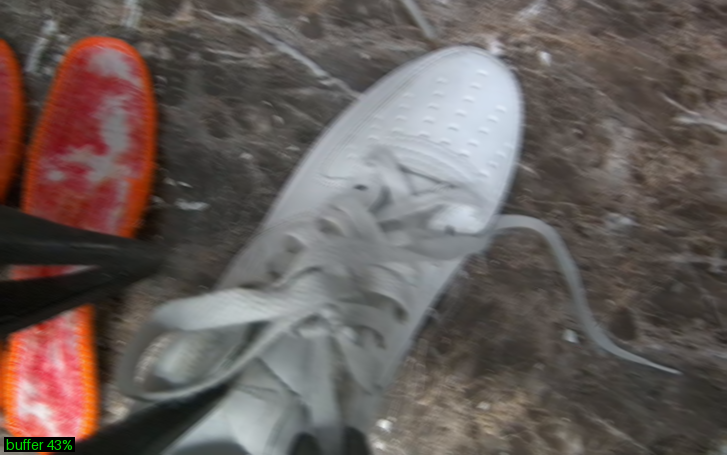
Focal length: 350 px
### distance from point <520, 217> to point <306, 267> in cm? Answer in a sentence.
It's about 16.1cm.

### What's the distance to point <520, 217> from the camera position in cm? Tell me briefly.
21.9cm or so.

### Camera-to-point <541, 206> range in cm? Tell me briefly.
Maybe 22.1cm.

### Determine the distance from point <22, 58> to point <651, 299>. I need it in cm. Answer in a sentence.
I'd say 41.4cm.

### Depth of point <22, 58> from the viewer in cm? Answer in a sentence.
I'd say 21.4cm.

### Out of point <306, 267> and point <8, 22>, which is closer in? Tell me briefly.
Point <306, 267>.

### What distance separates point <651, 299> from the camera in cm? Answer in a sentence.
That's 21.7cm.

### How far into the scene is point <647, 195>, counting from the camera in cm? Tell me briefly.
22.7cm, roughly.

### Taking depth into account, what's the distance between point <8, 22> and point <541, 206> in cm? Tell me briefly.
Best guess: 36.2cm.

